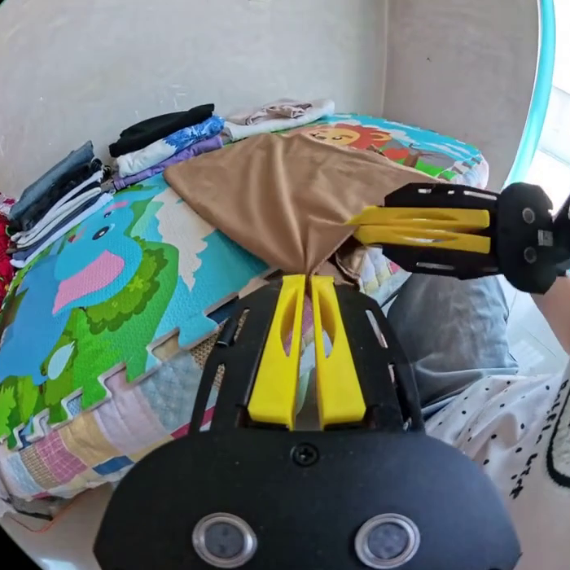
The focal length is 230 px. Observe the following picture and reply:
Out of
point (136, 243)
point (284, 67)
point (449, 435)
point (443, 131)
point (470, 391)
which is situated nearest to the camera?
point (449, 435)

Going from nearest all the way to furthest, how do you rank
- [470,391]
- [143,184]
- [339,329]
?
[339,329]
[470,391]
[143,184]

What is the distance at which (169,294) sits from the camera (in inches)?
11.46

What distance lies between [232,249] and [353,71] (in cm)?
170.8

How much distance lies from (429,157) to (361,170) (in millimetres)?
242

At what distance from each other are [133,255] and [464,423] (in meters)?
0.553

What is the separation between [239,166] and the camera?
50.1cm

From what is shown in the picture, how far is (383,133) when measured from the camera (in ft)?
2.036

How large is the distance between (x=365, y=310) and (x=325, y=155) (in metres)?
0.503

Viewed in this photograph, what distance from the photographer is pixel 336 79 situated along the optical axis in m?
1.113

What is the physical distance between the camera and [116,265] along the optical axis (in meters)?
0.350

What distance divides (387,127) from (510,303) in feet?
3.798

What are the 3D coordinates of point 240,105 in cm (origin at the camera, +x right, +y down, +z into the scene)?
(-25.6, -92.1, 96.6)

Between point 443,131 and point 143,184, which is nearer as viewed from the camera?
point 143,184

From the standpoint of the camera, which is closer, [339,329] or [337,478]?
[337,478]

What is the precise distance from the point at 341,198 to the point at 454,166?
368 mm

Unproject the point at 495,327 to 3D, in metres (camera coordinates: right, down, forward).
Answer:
(0.403, 0.090, 0.322)

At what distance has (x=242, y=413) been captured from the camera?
6.4 centimetres

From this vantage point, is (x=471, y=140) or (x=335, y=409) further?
(x=471, y=140)

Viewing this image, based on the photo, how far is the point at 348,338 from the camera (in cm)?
8.3

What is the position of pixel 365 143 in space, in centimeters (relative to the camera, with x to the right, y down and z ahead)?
(22.4, -40.7, 55.8)

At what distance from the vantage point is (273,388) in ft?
0.230

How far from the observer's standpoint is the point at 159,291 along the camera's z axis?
295 millimetres
